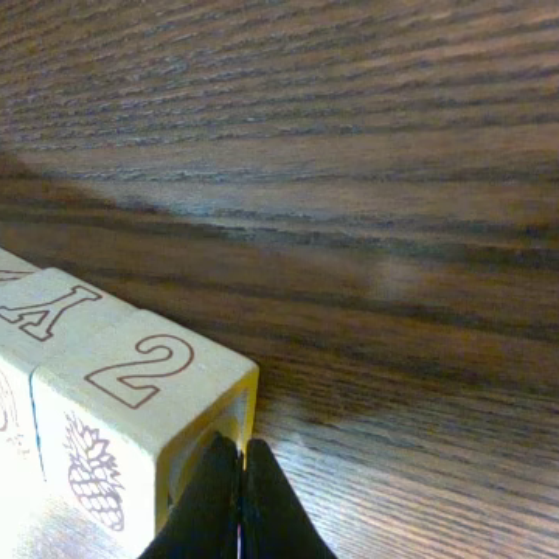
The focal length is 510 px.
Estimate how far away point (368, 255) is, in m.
0.08
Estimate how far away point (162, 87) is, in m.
0.09
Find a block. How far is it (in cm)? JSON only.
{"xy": [149, 388], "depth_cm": 8.9}
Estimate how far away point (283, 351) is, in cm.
9.4
